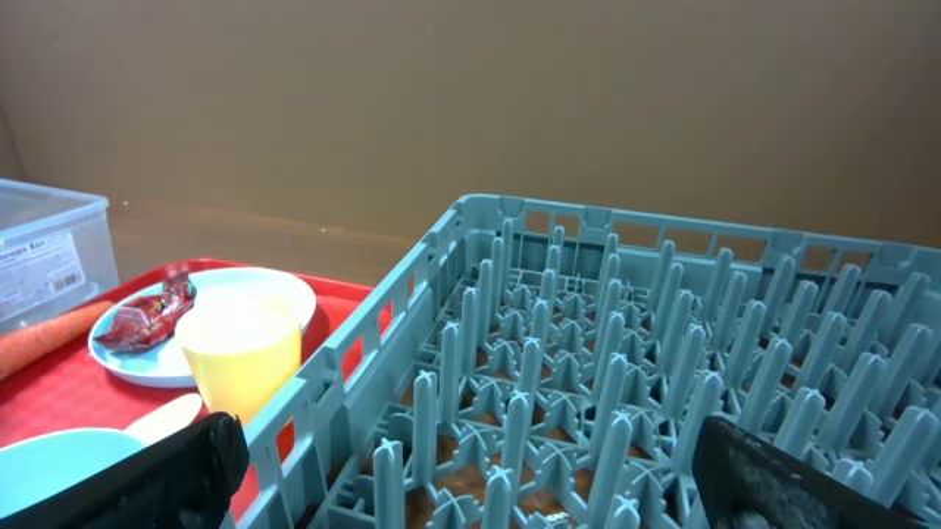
- Turn this picture through a full turn: is the white spoon at (171, 418) then on the left or right of it?
= left
- Which of the long orange carrot at (31, 343) or the small yellow cup at (237, 332) does not have the other one to its left, from the camera's view?
= the long orange carrot
- If this photo were printed and then turned round through a half circle, which side would the white spoon at (171, 418) be on, left or right?
= right
- To slide the long orange carrot at (31, 343) away from the centre of the photo, which side of it should you push on, right or left?
= right
- One statement says the red plastic tray at (63, 396) is right of the image centre; another says it is left. Which should be accepted, the first or the second?
= the second
